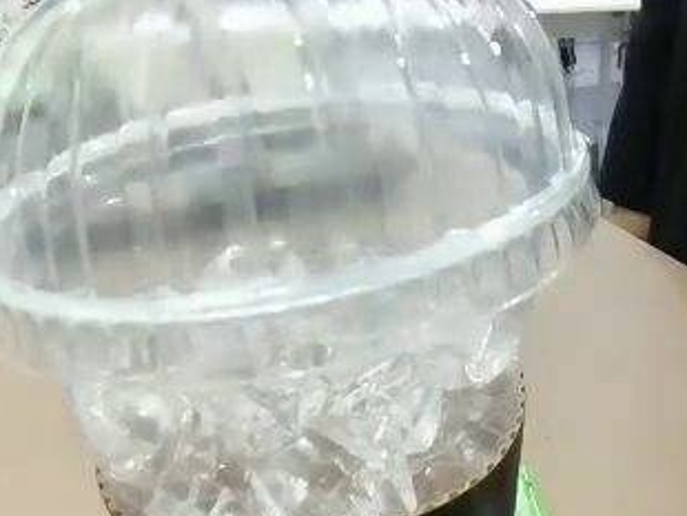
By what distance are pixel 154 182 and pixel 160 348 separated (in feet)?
0.06

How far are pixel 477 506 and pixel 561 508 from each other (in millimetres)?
271

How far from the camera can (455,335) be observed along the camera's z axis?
0.286 ft

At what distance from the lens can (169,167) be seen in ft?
0.26

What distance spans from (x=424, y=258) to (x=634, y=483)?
0.32 meters

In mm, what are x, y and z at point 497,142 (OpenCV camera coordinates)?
(17, -13, 86)

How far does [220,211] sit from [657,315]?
470 millimetres

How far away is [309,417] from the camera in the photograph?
8.7 cm

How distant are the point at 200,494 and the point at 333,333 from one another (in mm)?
29

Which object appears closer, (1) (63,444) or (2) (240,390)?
(2) (240,390)

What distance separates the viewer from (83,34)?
0.271 feet

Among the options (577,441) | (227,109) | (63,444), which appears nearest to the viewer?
(227,109)

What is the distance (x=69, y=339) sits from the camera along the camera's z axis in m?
0.08

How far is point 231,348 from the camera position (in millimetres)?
79

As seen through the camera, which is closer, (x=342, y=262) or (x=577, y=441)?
(x=342, y=262)

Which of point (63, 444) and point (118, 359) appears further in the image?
point (63, 444)

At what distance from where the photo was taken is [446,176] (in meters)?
0.08

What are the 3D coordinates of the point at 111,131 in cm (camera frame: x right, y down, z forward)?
(-2.4, -1.3, 8.1)

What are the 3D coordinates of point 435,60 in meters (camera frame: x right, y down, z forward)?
(0.010, -0.021, 0.084)

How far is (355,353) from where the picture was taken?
0.08m

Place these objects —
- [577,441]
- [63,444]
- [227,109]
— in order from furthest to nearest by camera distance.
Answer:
1. [63,444]
2. [577,441]
3. [227,109]

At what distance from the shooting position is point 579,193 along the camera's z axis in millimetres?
91

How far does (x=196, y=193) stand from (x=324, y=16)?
0.02 meters
